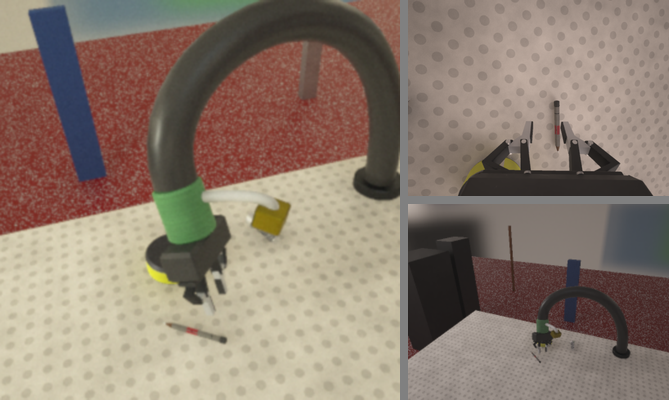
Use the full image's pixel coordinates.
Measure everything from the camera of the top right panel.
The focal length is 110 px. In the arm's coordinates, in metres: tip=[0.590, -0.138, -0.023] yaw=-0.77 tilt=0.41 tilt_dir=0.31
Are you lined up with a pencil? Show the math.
Pencil: at (557, 124)
Where the gripper would land: (539, 114)
Offset right in the image ≈ 0.027 m
Offset up in the image ≈ -0.015 m
Image right, in the arm's axes = (cos(yaw), sin(yaw)) = (cos(-0.77), sin(-0.77)) = (0.718, -0.696)
Image up, in the arm's axes = (-sin(yaw), cos(yaw)) = (0.696, 0.718)
Move = offset right × image right + offset up × image up = 0.027 × (0.718, -0.696) + (-0.015) × (0.696, 0.718) = (0.009, -0.030) m
Target = tip + move = (0.590, -0.138) + (0.009, -0.030) = (0.599, -0.168) m
Distance to move = √(0.009² + (-0.030)²) = 0.031 m
Lined up (within 0.02 m)? 0.031 ≥ 0.02, so no
